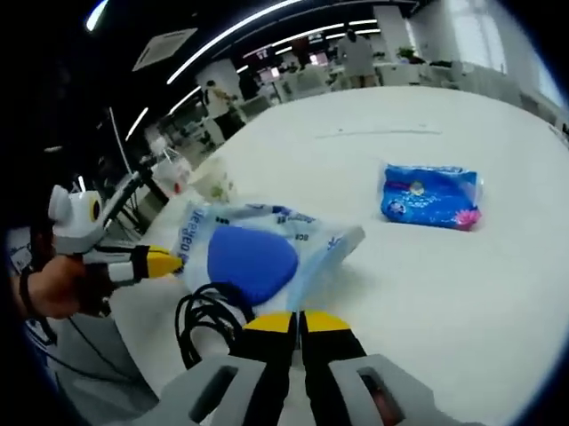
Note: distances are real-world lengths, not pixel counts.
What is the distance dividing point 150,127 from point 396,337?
6040mm

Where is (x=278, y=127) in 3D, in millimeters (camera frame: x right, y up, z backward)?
(-49, 328, -592)

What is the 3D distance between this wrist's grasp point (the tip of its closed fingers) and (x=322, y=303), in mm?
43

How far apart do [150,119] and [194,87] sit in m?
1.518

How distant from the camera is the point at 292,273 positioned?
0.493ft

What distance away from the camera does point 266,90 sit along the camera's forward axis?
1.999 metres

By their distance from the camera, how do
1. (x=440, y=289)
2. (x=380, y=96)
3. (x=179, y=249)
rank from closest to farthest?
(x=440, y=289)
(x=179, y=249)
(x=380, y=96)

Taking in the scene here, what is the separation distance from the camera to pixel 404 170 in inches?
7.67

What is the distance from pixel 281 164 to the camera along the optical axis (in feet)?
1.237

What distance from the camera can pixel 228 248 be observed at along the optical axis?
0.627 ft

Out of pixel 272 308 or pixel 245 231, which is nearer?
pixel 272 308

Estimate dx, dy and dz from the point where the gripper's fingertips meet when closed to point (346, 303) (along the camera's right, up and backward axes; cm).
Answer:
(3.7, -1.7, -2.7)

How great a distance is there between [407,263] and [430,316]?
5.8 centimetres

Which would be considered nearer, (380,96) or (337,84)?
(380,96)

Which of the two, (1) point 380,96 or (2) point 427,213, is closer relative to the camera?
(2) point 427,213

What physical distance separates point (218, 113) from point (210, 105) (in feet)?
0.678

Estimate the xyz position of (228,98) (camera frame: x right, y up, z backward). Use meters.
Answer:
(-1.064, 2.031, -2.488)

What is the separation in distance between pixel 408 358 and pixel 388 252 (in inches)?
4.17

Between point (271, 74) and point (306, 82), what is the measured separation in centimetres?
107.8

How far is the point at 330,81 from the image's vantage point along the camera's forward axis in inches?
80.57

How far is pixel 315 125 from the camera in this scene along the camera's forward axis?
1.578 ft

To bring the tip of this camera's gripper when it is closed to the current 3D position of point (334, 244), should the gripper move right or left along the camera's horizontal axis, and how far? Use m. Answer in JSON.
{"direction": "right", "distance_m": 0.021}

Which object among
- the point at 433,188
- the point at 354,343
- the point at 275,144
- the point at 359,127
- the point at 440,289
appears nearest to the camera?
the point at 354,343

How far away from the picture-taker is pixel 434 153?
23.9cm

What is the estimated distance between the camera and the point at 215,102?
239.8 cm

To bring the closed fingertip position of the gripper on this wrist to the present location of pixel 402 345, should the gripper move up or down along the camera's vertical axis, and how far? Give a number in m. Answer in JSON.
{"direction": "down", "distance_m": 0.044}

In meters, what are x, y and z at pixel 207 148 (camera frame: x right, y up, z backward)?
(-1.938, 1.681, -3.755)
